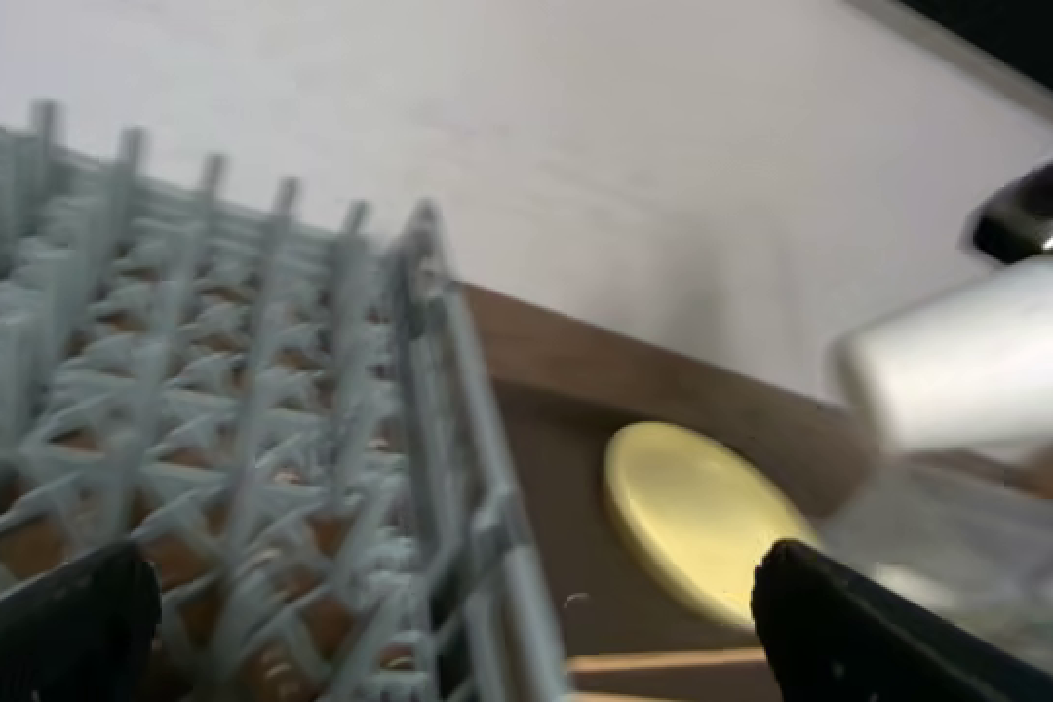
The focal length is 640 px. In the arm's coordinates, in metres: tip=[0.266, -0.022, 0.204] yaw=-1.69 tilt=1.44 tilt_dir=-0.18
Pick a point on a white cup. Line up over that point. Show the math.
White cup: at (952, 371)
Where the gripper would land: below the image
Offset right in the image ≈ 0.231 m
Offset up in the image ≈ 0.159 m
Image right, in the arm's axes = (cos(yaw), sin(yaw)) = (cos(-1.69), sin(-1.69)) = (-0.119, -0.993)
Image up, in the arm's axes = (-sin(yaw), cos(yaw)) = (0.993, -0.119)
Move = offset right · image right + offset up · image up = 0.231 · (-0.119, -0.993) + 0.159 · (0.993, -0.119) = (0.130, -0.248) m
Goal = tip + move = (0.266, -0.022) + (0.130, -0.248) = (0.396, -0.270) m
Length of the move = √(0.130² + (-0.248)²) = 0.280 m
Lined up to begin with (within 0.02 m)? 0.280 ≥ 0.02, so no
